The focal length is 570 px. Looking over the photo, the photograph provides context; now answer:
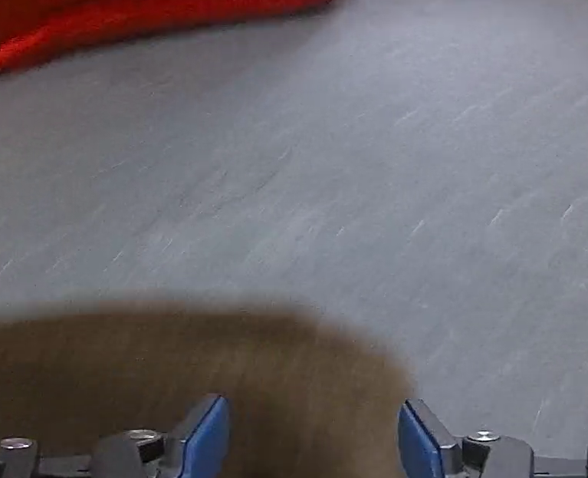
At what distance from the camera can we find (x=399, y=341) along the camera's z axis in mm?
307

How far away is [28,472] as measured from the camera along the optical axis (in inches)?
3.07

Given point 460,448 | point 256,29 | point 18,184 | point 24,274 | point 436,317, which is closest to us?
point 460,448

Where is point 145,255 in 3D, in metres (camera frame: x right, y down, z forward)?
(-0.107, 0.011, 0.404)

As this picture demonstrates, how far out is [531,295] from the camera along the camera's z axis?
12.41 inches

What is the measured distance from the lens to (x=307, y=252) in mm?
376

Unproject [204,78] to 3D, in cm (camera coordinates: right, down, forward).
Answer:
(-10.1, -18.0, 62.3)

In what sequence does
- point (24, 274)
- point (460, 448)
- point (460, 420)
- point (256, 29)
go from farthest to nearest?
point (256, 29) > point (24, 274) > point (460, 420) > point (460, 448)

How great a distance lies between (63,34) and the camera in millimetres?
729

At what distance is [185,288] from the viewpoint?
1.213 feet

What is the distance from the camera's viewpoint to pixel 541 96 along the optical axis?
49.0cm

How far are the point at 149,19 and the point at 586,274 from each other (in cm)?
63.1

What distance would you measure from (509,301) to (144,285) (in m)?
0.23

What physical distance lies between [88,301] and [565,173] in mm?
357

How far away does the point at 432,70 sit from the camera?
1.810 feet

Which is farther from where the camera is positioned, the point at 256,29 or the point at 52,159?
the point at 256,29

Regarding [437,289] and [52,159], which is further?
[52,159]

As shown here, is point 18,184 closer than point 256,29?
Yes

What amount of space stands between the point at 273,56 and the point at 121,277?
355 mm

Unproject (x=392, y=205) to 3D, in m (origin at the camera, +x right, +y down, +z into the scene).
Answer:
(0.069, -0.024, 0.400)

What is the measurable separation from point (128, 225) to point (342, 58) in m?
0.31

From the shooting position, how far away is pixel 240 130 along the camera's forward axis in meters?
0.52

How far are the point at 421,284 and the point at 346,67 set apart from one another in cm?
32.5
